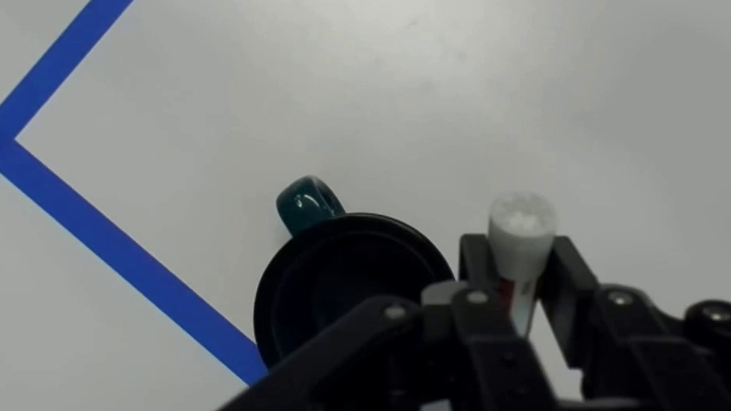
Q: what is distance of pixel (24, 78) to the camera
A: 41.5 centimetres.
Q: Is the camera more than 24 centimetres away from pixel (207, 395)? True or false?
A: True.
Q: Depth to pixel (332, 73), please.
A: 39.0 centimetres.
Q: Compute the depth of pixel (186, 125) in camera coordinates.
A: 40.0 centimetres.
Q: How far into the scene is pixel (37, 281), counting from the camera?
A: 40.6 centimetres.
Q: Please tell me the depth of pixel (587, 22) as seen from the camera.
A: 37.1 centimetres.
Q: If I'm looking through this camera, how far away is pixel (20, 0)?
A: 42.0 centimetres.
